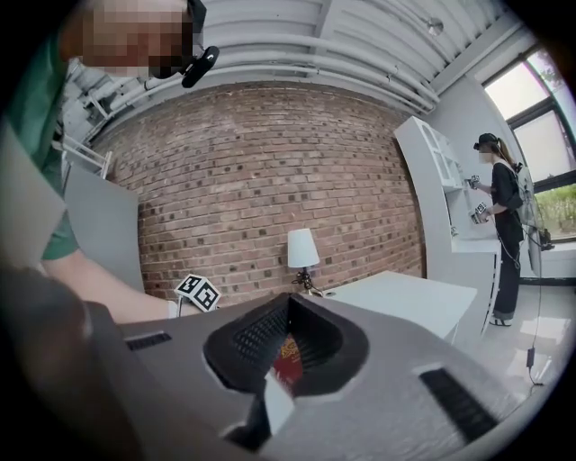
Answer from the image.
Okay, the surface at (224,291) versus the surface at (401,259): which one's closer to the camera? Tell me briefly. The surface at (224,291) is the nearer one.
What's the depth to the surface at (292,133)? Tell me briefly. About 84.9 cm.
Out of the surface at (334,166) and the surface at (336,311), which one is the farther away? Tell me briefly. The surface at (334,166) is the more distant one.
